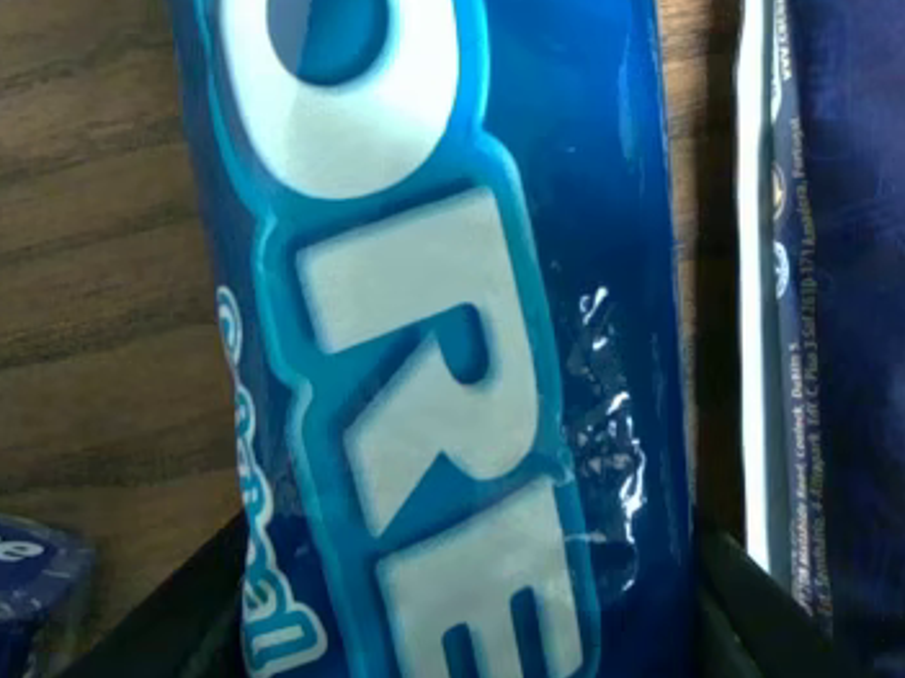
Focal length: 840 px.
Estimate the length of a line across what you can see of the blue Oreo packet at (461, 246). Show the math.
Physical size ≈ 3.7 cm
Edges: (215, 257), (671, 237)
Apparent size = √((671 - 215)² + (257 - 237)²) = 456 px
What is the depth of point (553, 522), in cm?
6.6
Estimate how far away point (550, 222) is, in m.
0.065
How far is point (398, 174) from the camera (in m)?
0.063
